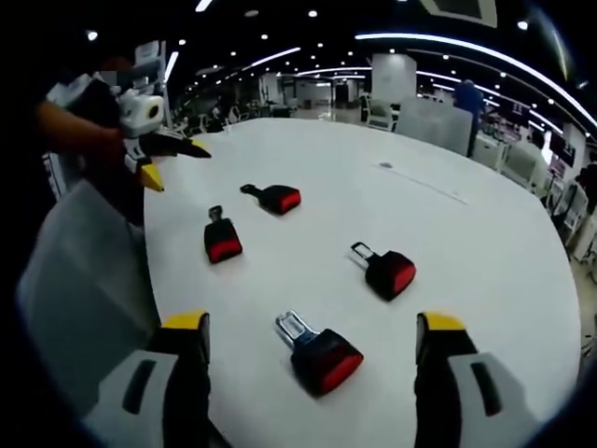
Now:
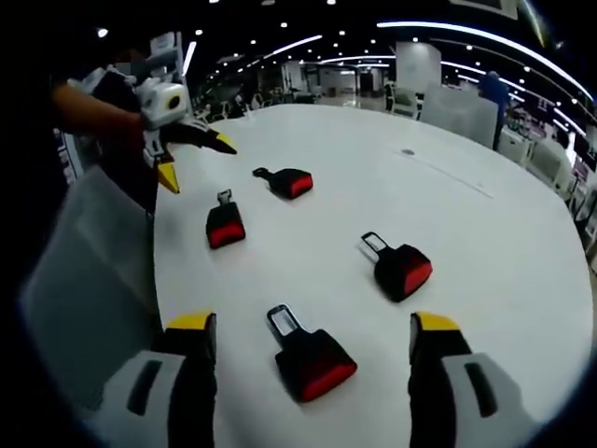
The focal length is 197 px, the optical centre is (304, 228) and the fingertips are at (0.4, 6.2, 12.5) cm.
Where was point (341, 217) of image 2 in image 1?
[330, 230]
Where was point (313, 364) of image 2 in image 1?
[326, 359]
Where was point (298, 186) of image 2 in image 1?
[288, 202]
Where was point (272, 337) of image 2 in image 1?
[283, 341]
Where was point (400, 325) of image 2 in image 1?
[394, 323]
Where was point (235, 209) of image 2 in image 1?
[229, 225]
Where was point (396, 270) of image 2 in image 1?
[385, 273]
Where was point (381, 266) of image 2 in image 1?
[371, 271]
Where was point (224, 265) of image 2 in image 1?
[226, 278]
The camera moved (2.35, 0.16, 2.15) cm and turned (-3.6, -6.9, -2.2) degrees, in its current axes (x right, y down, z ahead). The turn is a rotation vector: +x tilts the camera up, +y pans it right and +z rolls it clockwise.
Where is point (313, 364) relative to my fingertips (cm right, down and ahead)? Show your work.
Same point in image 1: (326, 359)
Lens distortion: noticeable, but triangulation still works here
Corrected for the turn = (326, 359) rotated by (3.6, 6.9, 2.2) degrees = (344, 345)
Disparity in x = 344 - 313 = 31 px
Pixels from centre = 344 - 304 = 40 px
Depth = (focal length * move right - pixels from centre * move ahead) / disparity = (197 * 2.35 - 40 * 2.15) / 31 = (462.95 - 86) / 31 = 376.95 / 31 = 12.2 cm
Right of the camera ≈ 0.7 cm
Down from the camera ≈ 10.2 cm
From the fingertips = (right, down, depth) - fingertips = (0.7, 10.2, 12.2) - (0.4, 6.2, 12.5) = (0.3, 4.0, -0.3) cm
Would closing now pinch that exact spot? no
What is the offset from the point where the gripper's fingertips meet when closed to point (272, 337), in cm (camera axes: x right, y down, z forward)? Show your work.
Same point in image 1: (283, 341)
Lens distortion: noticeable, but triangulation still works here
Corrected for the turn = (283, 341) rotated by (3.6, 6.9, 2.2) degrees = (303, 324)
Disparity in x = 303 - 272 = 31 px
Pixels from centre = 303 - 304 = -1 px
Depth = (focal length * move right - pixels from centre * move ahead) / disparity = (197 * 2.35 - (-1) * 2.15) / 31 = (462.95 - (-2.15)) / 31 = 465.1 / 31 = 15.0 cm
Right of the camera ≈ -2.8 cm
Down from the camera ≈ 9.4 cm
From the fingertips = (right, down, depth) - fingertips = (-2.8, 9.4, 15.0) - (0.4, 6.2, 12.5) = (-3.2, 3.2, 2.5) cm
Would closing now pinch that exact spot? no
